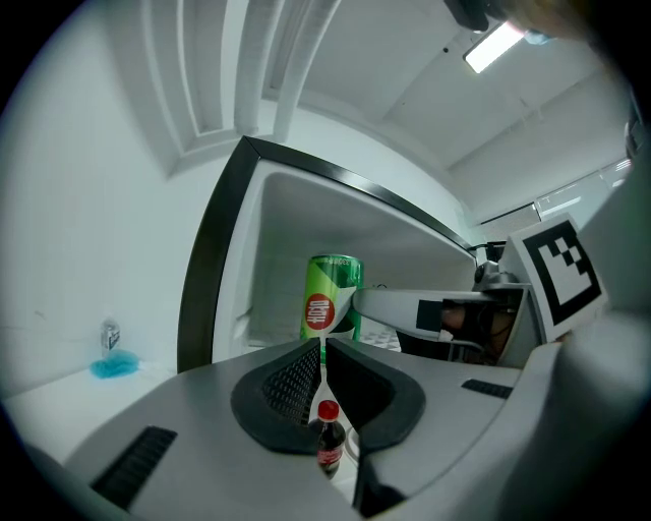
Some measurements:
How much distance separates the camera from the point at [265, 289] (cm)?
Approximately 27 centimeters.
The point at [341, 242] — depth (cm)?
The point at [341, 242] sits about 21 centimeters away.
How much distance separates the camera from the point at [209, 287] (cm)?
Approximately 7 centimeters.
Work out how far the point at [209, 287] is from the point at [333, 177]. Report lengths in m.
Best guess: 0.12 meters.
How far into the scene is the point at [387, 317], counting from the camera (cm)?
About 10 centimeters from the camera.
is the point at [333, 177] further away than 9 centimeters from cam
yes
